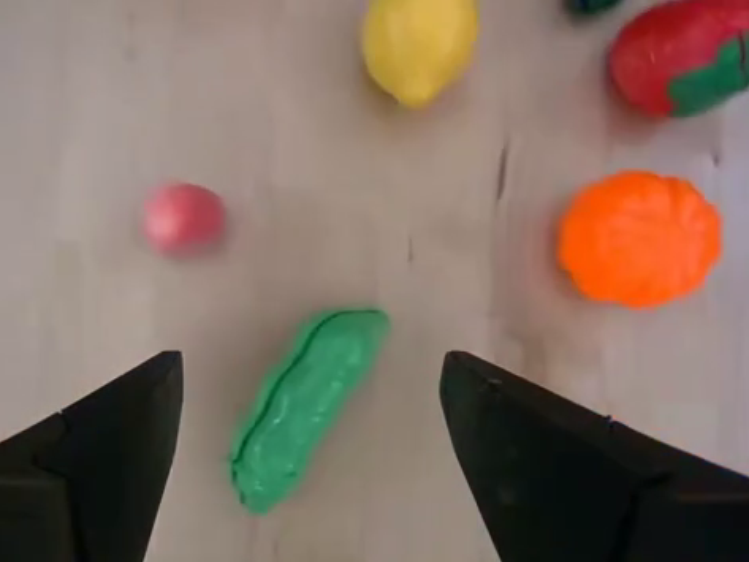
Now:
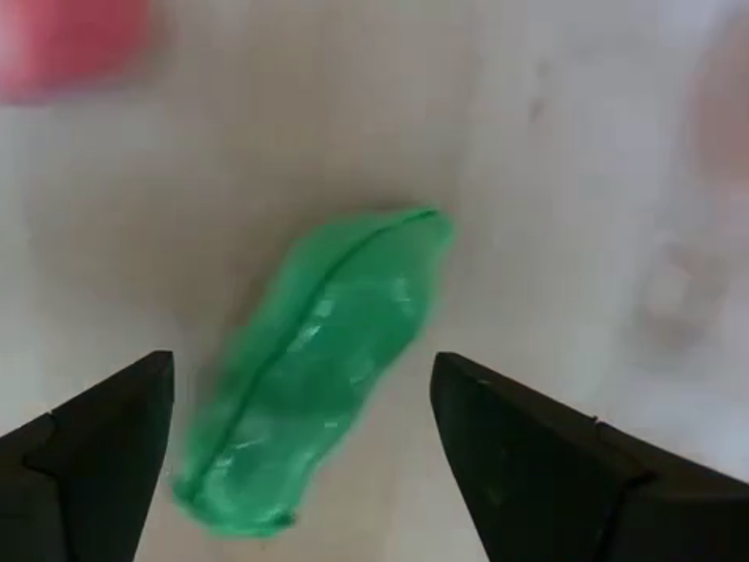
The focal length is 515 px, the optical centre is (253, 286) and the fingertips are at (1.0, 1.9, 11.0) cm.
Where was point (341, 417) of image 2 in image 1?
[323, 416]
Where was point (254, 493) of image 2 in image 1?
[275, 456]
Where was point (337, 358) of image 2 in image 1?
[321, 381]
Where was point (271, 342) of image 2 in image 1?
[283, 368]
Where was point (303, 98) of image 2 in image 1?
[294, 254]
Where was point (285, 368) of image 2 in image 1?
[291, 383]
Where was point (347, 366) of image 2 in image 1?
[326, 386]
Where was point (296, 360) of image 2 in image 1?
[297, 379]
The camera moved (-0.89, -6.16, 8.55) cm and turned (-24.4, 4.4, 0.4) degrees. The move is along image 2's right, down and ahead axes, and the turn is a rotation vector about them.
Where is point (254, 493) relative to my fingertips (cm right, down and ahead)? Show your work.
Match in image 1: (275, 456)
Lens distortion: small
Corrected for the turn = (275, 456) rotated by (24.4, -4.4, -0.4) degrees = (235, 231)
Shift in y = 231 − 493 = -262 px
Pixels from centre = 231 − 286 = -55 px
Depth = (focal length × move down − pixels from centre × move ahead) ÷ shift = (515 × (-6.16) − (-55) × 8.55) ÷ (-262) = (-3172.4 − (-470.25)) ÷ (-262) = -2702.15 ÷ (-262) = 10.3 cm
Right of the camera = (x − centre x) × depth ÷ focal length = (254 − 253) × 10.3 ÷ 515 = 0.0 cm
Down from the camera = (y − centre y) × depth ÷ focal length = (493 − 286) × 10.3 ÷ 515 = 4.1 cm
Offset = (right, down, depth) − fingertips = (0.0, 4.1, 10.3) − (1.0, 1.9, 11.0) = (-1.0, 2.2, -0.7) cm
Between the fingers? no
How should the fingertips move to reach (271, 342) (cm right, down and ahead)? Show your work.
Match in image 1: (283, 368)
Lens distortion: small
Corrected for the turn = (283, 368) rotated by (24.4, -4.4, -0.4) degrees = (243, 144)
Shift in y = 144 − 342 = -198 px
Pixels from centre = 144 − 286 = -142 px
Depth = (focal length × move down − pixels from centre × move ahead) ÷ shift = (515 × (-6.16) − (-142) × 8.55) ÷ (-198) = (-3172.4 − (-1214.1)) ÷ (-198) = -1958.3 ÷ (-198) = 9.9 cm
Right of the camera = (x − centre x) × depth ÷ focal length = (271 − 253) × 9.9 ÷ 515 = 0.3 cm
Down from the camera = (y − centre y) × depth ÷ focal length = (342 − 286) × 9.9 ÷ 515 = 1.1 cm
Offset = (right, down, depth) − fingertips = (0.3, 1.1, 9.9) − (1.0, 1.9, 11.0) = (-0.7, -0.8, -1.1) cm
Between the fingers? maybe
